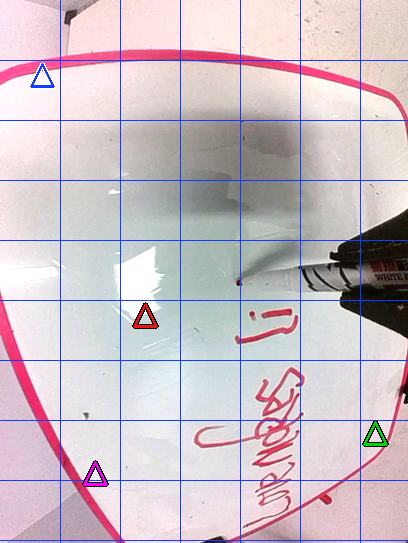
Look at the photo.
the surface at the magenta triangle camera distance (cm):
12.8
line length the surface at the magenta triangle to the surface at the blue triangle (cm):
19.6
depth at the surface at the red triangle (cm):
12.5
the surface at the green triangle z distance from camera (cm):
22.5
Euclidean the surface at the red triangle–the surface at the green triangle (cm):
25.5
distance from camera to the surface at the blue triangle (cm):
8.8
